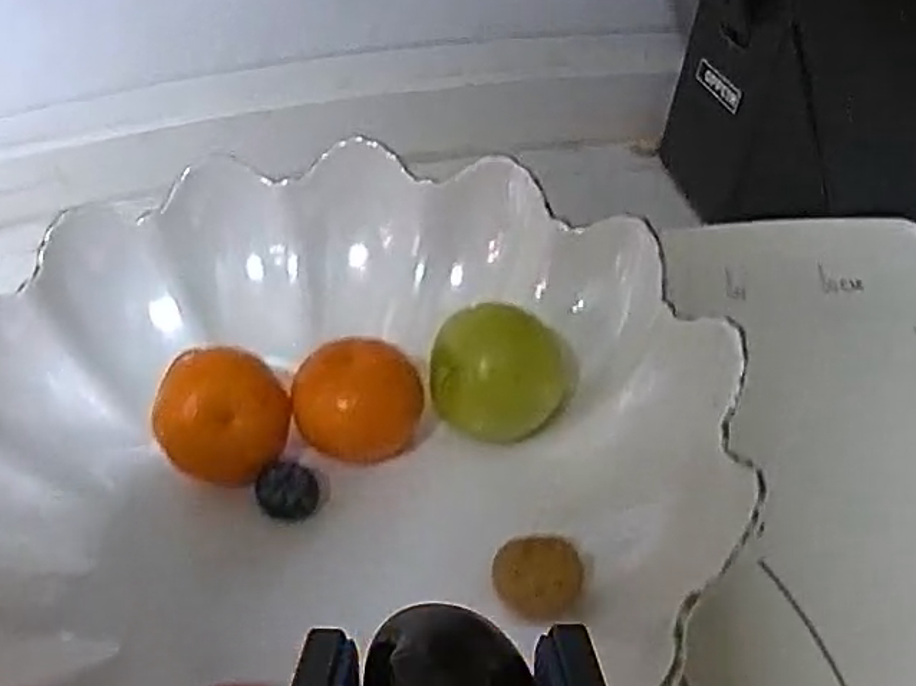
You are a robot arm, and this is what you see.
- For my lab report, what is the width of the green apple @ (x=498, y=369) in cm? Number only.
= 4.8
- Please determine how far apart the black knife block @ (x=849, y=104) and the green apple @ (x=498, y=369) are. (in cm) Number only.
= 21.9
- For this photo, is the green apple @ (x=498, y=369) or the black knife block @ (x=849, y=104) closer to the camera?
= green apple
